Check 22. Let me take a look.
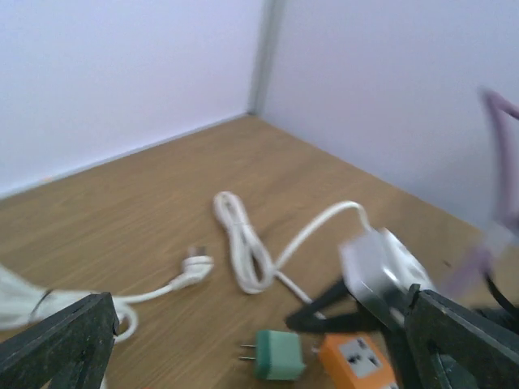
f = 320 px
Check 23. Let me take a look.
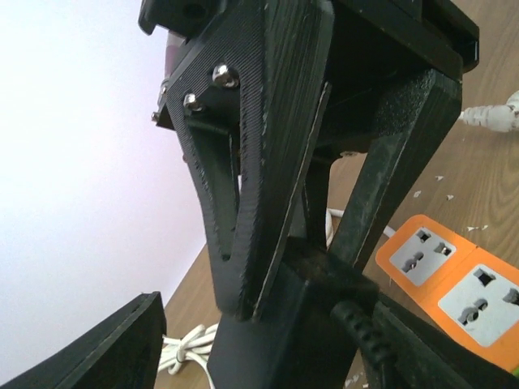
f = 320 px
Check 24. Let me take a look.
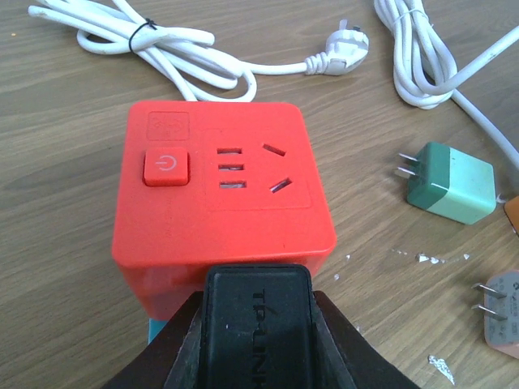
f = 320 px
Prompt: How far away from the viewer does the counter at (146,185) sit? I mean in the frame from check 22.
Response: roughly 51.3 cm

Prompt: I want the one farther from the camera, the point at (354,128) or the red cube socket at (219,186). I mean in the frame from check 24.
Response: the point at (354,128)

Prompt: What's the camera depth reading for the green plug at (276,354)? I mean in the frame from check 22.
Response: roughly 30.8 cm

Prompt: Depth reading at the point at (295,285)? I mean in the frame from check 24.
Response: roughly 7.6 cm

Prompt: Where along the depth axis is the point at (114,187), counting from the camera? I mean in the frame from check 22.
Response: roughly 49.6 cm

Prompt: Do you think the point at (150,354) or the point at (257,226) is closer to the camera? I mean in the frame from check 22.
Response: the point at (150,354)

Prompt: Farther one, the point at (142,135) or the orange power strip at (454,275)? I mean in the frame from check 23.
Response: the point at (142,135)

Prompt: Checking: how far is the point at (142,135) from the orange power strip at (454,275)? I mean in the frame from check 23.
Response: roughly 56.6 cm

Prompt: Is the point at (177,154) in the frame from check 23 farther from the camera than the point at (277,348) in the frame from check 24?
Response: yep

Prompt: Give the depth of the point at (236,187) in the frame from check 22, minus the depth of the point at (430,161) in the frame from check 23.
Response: 26.0 cm

